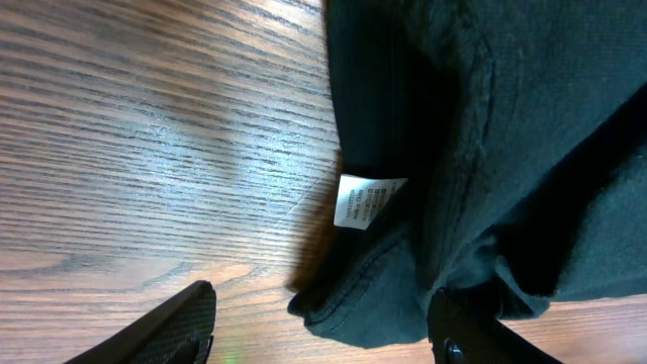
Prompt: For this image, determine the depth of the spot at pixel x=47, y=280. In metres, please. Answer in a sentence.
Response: Measured from the camera, the spot at pixel x=47, y=280 is 0.127 m away.

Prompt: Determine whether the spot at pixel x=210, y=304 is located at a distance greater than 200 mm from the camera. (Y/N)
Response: N

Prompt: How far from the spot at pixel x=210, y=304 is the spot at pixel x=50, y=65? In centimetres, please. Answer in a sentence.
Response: In the real scene, the spot at pixel x=50, y=65 and the spot at pixel x=210, y=304 are separated by 7.4 cm, point to point.

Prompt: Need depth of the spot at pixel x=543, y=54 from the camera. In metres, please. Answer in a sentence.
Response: The distance between the lens and the spot at pixel x=543, y=54 is 0.079 m.

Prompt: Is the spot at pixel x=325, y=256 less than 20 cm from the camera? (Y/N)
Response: Y

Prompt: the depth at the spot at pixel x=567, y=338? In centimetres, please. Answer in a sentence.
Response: The camera sees the spot at pixel x=567, y=338 at a depth of 29.4 cm.

